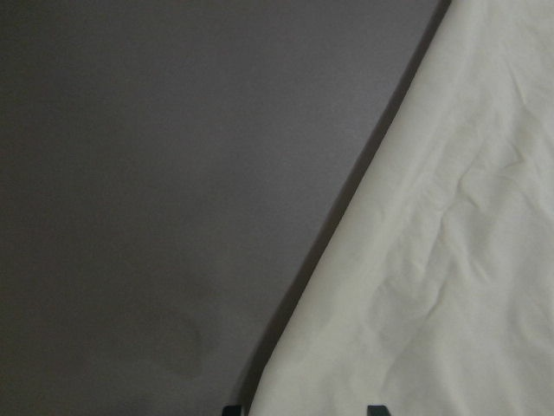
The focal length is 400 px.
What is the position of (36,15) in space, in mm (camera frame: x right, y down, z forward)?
(-95, -77, 158)

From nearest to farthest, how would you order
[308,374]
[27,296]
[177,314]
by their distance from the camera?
[27,296]
[177,314]
[308,374]

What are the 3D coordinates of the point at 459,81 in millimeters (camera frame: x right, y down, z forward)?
(115, -82, 256)

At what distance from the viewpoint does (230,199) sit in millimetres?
189

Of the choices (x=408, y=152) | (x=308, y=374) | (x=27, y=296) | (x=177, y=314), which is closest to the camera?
(x=27, y=296)

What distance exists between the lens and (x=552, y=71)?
29.3cm

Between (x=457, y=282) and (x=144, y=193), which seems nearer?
(x=144, y=193)

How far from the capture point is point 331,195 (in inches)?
8.39

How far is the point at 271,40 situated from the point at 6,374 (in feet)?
0.603

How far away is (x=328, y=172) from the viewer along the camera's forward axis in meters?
0.213

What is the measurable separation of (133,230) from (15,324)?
0.055 metres

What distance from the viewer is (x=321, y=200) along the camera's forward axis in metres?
0.210

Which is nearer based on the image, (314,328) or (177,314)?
(177,314)

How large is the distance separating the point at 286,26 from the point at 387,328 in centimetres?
16.6

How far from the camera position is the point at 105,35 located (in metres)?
0.169

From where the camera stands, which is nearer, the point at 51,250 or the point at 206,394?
the point at 51,250

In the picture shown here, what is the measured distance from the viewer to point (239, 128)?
0.192 m

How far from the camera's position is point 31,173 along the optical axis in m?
0.155

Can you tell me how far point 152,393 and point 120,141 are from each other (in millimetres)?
107

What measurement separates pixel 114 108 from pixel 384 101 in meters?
0.145

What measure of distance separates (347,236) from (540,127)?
0.184 m

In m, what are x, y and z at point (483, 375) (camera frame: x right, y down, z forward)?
(0.120, 0.096, 0.234)

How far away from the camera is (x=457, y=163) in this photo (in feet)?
0.827
